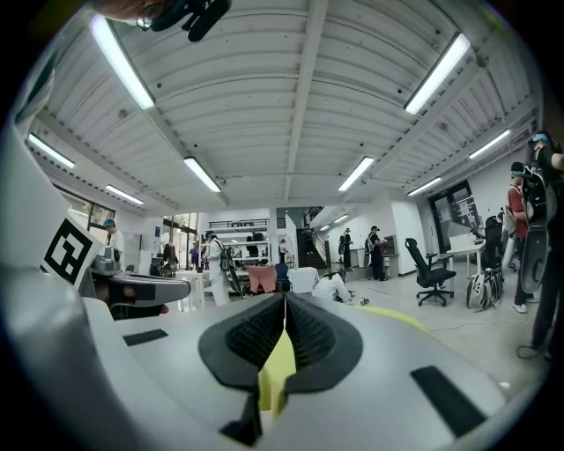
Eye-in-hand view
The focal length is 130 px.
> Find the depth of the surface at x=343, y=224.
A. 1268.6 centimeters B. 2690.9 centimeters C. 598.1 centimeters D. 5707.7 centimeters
C. 598.1 centimeters
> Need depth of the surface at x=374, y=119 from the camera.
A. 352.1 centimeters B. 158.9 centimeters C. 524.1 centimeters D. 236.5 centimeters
B. 158.9 centimeters
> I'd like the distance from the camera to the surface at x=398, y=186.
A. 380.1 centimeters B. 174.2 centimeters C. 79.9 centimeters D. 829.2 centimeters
A. 380.1 centimeters
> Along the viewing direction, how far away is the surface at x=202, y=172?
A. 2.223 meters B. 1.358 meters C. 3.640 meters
A. 2.223 meters
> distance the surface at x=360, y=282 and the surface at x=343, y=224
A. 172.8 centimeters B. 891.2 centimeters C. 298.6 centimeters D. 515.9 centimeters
C. 298.6 centimeters
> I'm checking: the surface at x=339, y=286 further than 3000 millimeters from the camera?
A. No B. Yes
A. No
